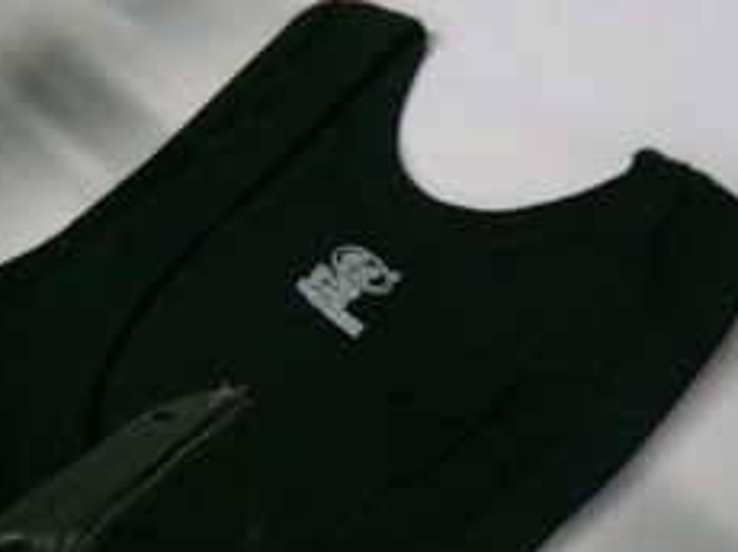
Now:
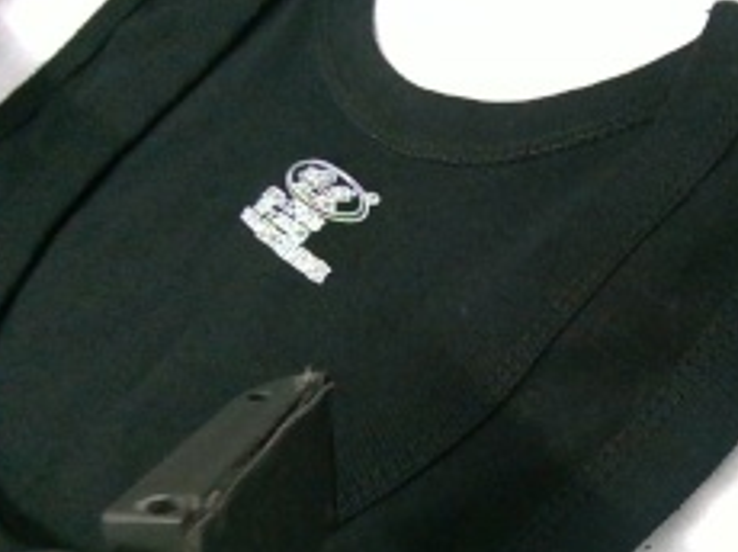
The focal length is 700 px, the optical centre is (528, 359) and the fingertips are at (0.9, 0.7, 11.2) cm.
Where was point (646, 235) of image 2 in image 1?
[583, 311]
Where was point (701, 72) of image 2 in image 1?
[627, 197]
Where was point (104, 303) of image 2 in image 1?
[192, 347]
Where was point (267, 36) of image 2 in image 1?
[317, 152]
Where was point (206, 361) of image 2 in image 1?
[269, 392]
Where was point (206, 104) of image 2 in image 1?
[271, 200]
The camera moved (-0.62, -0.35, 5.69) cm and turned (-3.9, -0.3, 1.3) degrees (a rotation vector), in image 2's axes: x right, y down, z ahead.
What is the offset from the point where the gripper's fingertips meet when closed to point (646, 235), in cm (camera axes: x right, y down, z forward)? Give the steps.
Match in image 1: (583, 311)
Lens distortion: small
Without the rotation = (583, 311) rotated by (3.9, 0.3, -1.3) degrees = (585, 262)
Disparity in x = 585 - 646 = -61 px
Pixels from centre = 585 - 528 = 57 px
Depth = (focal length * move right - pixels from centre * move ahead) / disparity = (700 * (-0.62) - 57 * 5.69) / (-61) = (-434 - 324.33) / (-61) = -758.33 / (-61) = 12.4 cm
Right of the camera = (x - centre x) * depth / focal length = (646 - 528) * 12.4 / 700 = 2.1 cm
Down from the camera = (y - centre y) * depth / focal length = (235 - 359) * 12.4 / 700 = -2.2 cm
From the fingertips = (right, down, depth) - fingertips = (2.1, -2.2, 12.4) - (0.9, 0.7, 11.2) = (1.2, -2.9, 1.2) cm
Between the fingers? no
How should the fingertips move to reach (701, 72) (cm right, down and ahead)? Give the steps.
Match in image 1: (627, 197)
Lens distortion: small
Without the rotation = (627, 197) rotated by (3.9, 0.3, -1.3) degrees = (628, 143)
Disparity in x = 628 - 701 = -73 px
Pixels from centre = 628 - 528 = 100 px
Depth = (focal length * move right - pixels from centre * move ahead) / disparity = (700 * (-0.62) - 100 * 5.69) / (-73) = (-434 - 569) / (-73) = -1003 / (-73) = 13.7 cm
Right of the camera = (x - centre x) * depth / focal length = (701 - 528) * 13.7 / 700 = 3.4 cm
Down from the camera = (y - centre y) * depth / focal length = (72 - 359) * 13.7 / 700 = -5.6 cm
From the fingertips = (right, down, depth) - fingertips = (3.4, -5.6, 13.7) - (0.9, 0.7, 11.2) = (2.5, -6.3, 2.5) cm
Between the fingers? no
